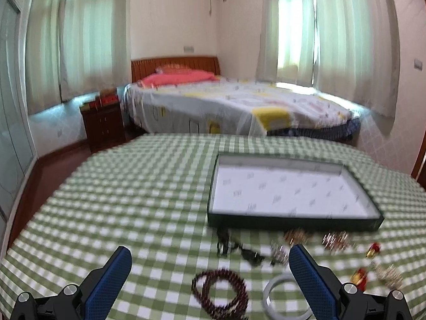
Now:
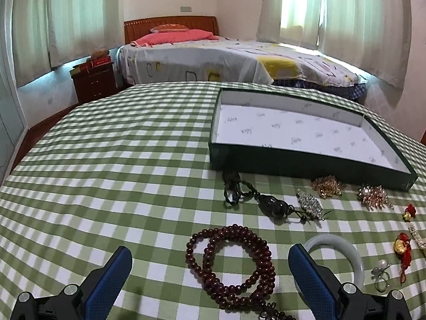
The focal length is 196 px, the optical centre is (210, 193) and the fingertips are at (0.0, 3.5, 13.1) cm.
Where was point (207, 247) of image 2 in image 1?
[205, 282]
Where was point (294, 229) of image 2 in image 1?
[265, 270]
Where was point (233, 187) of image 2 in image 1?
[223, 242]
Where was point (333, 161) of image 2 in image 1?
[300, 219]
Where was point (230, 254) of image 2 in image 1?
[220, 287]
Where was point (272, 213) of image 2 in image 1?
[250, 260]
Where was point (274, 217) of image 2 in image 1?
[251, 262]
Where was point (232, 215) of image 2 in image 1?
[222, 261]
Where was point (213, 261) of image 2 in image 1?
[208, 291]
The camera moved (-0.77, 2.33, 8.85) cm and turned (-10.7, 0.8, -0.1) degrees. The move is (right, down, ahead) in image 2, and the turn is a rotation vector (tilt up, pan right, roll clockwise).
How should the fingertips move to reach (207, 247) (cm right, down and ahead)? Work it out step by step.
Match in image 1: (205, 282)
Lens distortion: small
With the camera's turn undone = (205, 282) rotated by (10.7, -0.8, 0.1) degrees = (203, 241)
Disparity in y = 241 − 247 = -6 px, too small to triangulate
Depth by eye ≈ 14.8 cm
Right of the camera = (x − centre x) × depth / focal length = (207 − 210) × 14.8 / 196 = -0.2 cm
Down from the camera = (y − centre y) × depth / focal length = (247 − 193) × 14.8 / 196 = 4.1 cm
Offset = (right, down, depth) − fingertips = (-0.2, 4.1, 14.8) − (0.0, 3.5, 13.1) = (-0.2, 0.6, 1.7) cm
Between the fingers? maybe
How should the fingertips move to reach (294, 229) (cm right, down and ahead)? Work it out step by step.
Match in image 1: (265, 270)
Lens distortion: small
With the camera's turn undone = (265, 270) rotated by (10.7, -0.8, 0.1) degrees = (259, 230)
Disparity in x = 259 − 294 = -35 px
Pixels from centre = 259 − 210 = 49 px
Depth = (focal length × move right − pixels from centre × move ahead) / disparity = (196 × (-0.77) − 49 × 8.85) / (-35) = (-150.92 − 433.65) / (-35) = -584.57 / (-35) = 16.7 cm
Right of the camera ≈ 7.7 cm
Down from the camera ≈ 3.3 cm
Offset = (right, down, depth) − fingertips = (7.7, 3.3, 16.7) − (0.0, 3.5, 13.1) = (7.7, -0.2, 3.6) cm
Between the fingers? no
